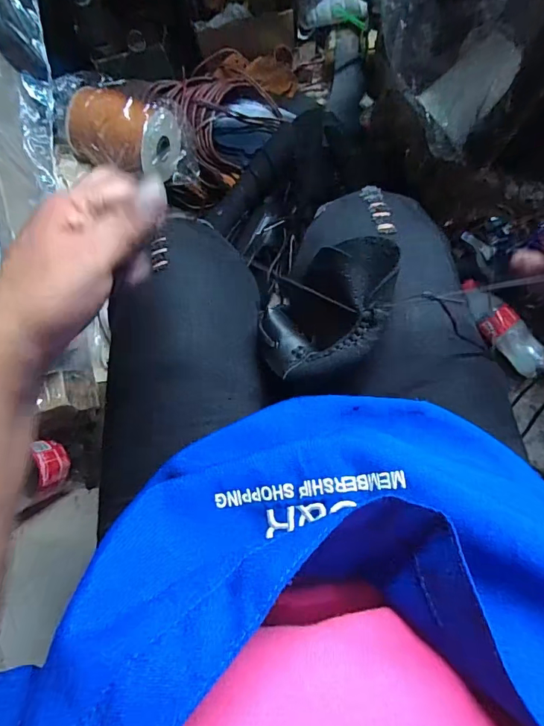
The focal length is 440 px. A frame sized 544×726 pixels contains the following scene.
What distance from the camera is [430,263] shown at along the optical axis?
0.331 metres

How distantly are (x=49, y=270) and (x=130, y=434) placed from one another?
17.6 centimetres

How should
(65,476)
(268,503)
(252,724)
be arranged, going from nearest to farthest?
(252,724) → (268,503) → (65,476)

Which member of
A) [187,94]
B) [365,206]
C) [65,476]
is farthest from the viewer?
[187,94]

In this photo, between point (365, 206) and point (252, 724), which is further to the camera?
point (365, 206)

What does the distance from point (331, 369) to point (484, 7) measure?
40.0 cm

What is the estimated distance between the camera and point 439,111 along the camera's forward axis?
0.450 metres

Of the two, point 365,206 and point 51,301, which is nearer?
point 51,301

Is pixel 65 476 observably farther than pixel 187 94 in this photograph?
No

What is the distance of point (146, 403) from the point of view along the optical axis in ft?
1.143

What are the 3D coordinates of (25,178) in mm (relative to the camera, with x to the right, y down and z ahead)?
(-313, -235, 561)

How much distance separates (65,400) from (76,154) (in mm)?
396

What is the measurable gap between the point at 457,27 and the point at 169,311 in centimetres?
40.5

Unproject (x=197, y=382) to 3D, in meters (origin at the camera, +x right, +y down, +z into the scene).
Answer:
(-0.057, 0.015, 0.340)

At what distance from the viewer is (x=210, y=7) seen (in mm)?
758

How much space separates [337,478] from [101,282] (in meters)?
0.148

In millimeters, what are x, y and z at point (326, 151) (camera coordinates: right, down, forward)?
(92, -360, 751)

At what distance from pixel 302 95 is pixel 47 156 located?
18.79 inches

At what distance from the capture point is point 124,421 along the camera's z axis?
0.354 metres

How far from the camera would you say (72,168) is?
2.250 ft

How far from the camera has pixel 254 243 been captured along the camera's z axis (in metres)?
0.733

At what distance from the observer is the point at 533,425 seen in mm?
729

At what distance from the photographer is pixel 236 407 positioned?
35.4cm
